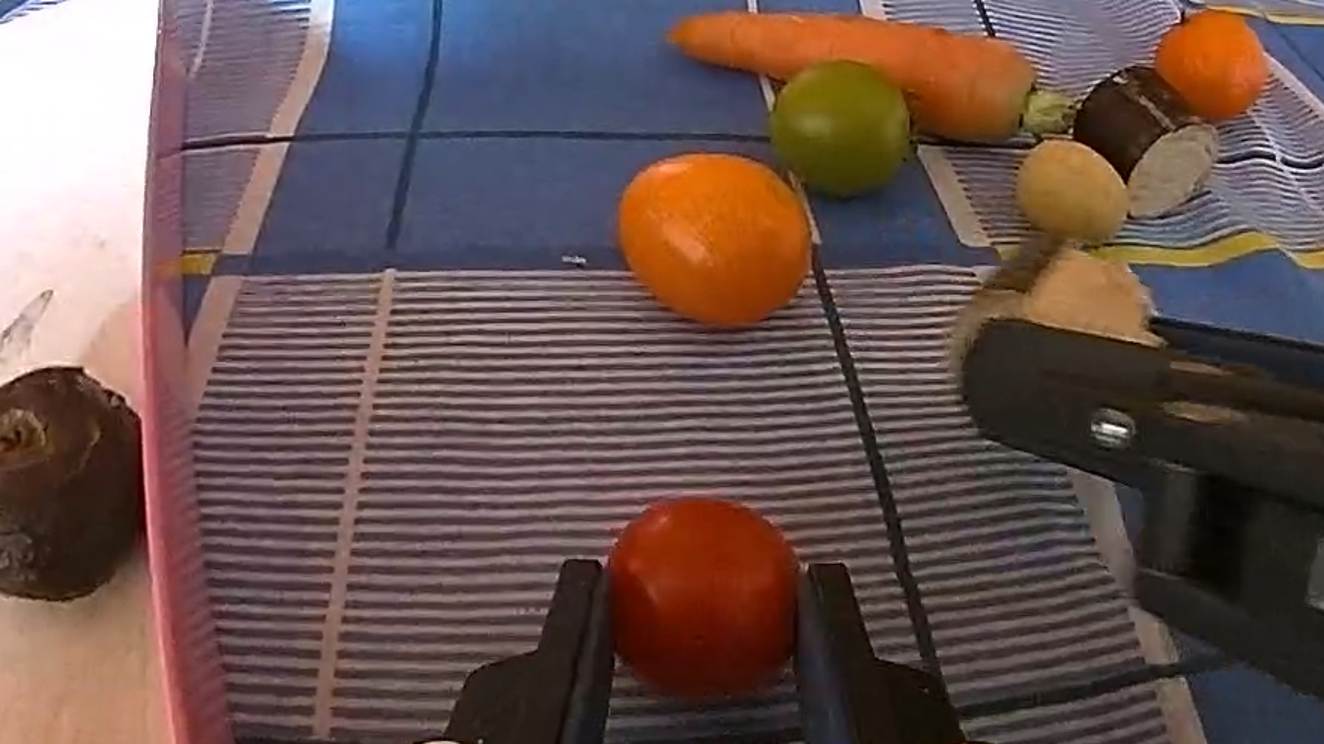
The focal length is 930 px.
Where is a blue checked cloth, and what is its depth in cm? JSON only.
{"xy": [556, 50], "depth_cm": 25.7}
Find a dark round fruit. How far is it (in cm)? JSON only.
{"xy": [38, 483], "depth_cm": 11.7}
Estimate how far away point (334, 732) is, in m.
0.121
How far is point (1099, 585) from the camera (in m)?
0.148
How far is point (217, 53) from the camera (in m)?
0.249
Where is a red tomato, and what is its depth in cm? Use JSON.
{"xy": [705, 583], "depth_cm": 11.8}
